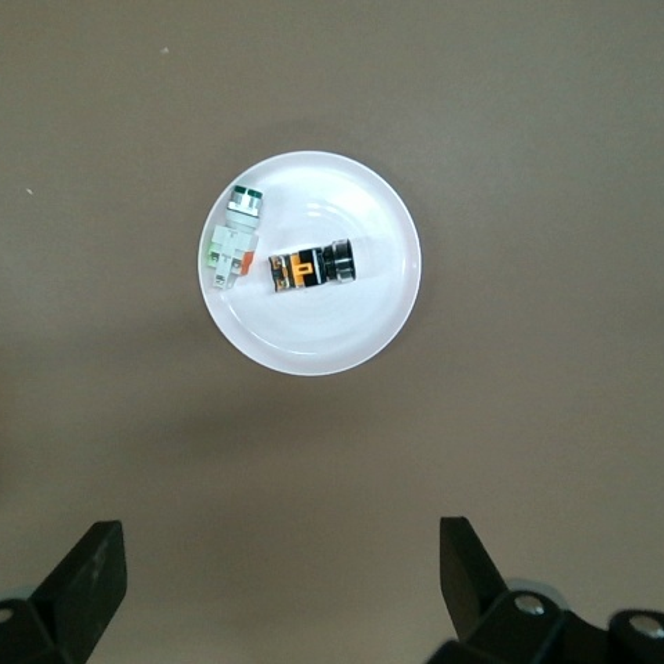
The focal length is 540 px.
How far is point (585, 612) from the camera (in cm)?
50.3
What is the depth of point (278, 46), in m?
0.428
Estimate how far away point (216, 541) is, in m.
0.511
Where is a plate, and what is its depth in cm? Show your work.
Location: (321, 197)
Opposite edges: (309, 151), (309, 375)
Apparent span = 375 - 151 = 224 px
Actual span ~ 18.6 cm
Distance = focal length * actual span / apparent span = 540 * 18.6 / 224 = 44.8 cm
